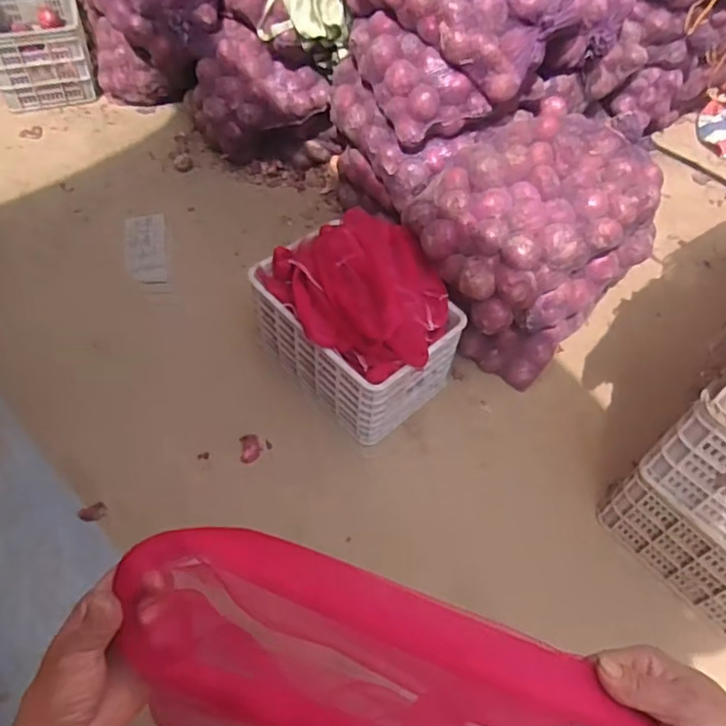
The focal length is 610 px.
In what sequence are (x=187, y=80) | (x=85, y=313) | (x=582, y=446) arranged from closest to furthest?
(x=582, y=446) < (x=85, y=313) < (x=187, y=80)

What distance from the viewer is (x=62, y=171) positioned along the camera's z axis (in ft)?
6.989

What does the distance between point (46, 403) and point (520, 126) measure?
147.5 centimetres

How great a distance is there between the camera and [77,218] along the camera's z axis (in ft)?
6.697

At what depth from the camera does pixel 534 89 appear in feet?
5.530

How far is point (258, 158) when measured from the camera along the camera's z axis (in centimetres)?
223.3

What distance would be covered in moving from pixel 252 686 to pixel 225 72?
1972mm

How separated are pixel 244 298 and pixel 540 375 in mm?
914

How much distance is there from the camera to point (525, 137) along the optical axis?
61.73 inches

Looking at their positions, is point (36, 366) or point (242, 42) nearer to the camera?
point (36, 366)

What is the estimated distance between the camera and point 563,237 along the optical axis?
143.5 centimetres

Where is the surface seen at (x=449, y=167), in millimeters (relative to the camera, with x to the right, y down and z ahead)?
(231, -522, 1629)

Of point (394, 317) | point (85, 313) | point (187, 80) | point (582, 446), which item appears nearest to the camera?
point (394, 317)

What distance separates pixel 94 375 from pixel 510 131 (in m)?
1.313

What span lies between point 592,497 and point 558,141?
0.925m

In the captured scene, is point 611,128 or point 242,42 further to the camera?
point 242,42

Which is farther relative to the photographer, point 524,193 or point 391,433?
point 391,433

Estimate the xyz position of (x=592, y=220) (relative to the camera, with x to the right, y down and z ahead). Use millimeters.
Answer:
(549, -340, 1460)

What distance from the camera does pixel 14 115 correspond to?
2.237m

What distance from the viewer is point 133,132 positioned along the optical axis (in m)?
2.241

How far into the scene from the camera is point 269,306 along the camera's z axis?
5.245 ft

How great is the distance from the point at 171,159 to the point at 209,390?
1004 mm

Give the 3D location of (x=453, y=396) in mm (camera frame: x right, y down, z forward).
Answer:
(258, 97, 1745)
